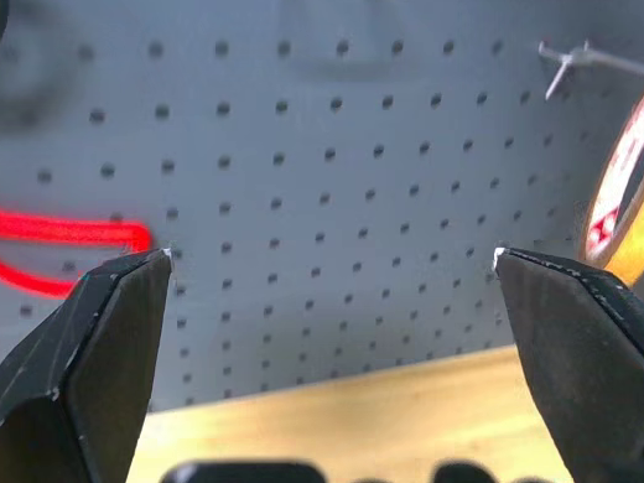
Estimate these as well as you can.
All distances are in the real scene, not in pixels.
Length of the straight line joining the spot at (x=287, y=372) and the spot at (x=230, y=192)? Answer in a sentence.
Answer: Between the spot at (x=287, y=372) and the spot at (x=230, y=192), the distance is 0.148 m.
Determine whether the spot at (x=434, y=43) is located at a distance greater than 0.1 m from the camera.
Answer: Yes
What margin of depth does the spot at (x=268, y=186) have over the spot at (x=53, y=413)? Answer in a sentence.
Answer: The depth offset of the spot at (x=268, y=186) relative to the spot at (x=53, y=413) is 0.168 m.
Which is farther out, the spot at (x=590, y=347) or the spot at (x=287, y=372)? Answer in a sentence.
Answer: For the spot at (x=590, y=347) versus the spot at (x=287, y=372), the deeper object is the spot at (x=287, y=372).
